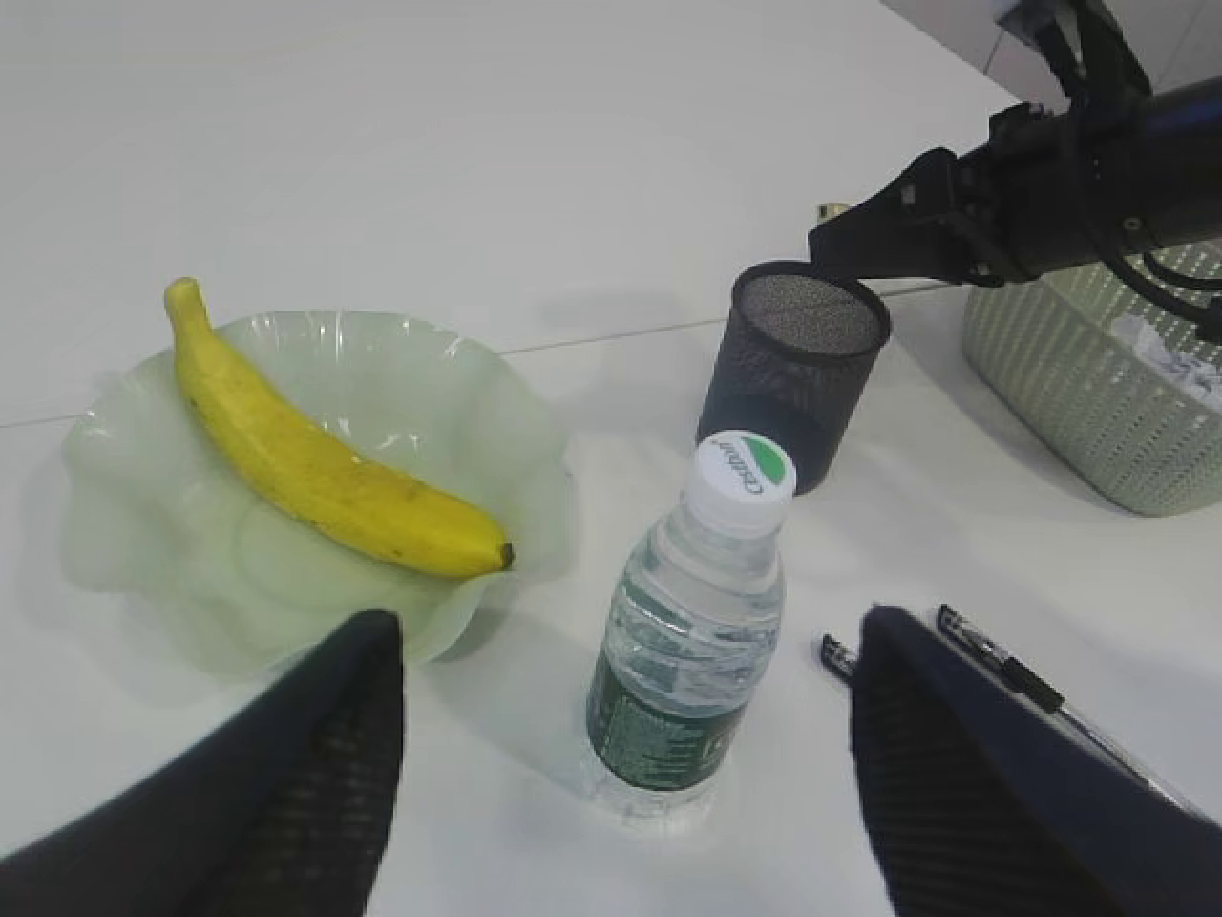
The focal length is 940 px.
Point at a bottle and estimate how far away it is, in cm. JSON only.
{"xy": [694, 621], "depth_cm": 30.0}
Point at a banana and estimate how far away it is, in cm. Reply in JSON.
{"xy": [358, 501], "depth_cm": 42.9}
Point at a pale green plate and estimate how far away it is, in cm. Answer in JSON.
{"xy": [249, 587], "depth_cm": 42.7}
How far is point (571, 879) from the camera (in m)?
0.358
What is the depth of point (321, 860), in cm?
9.2
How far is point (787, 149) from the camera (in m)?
0.836
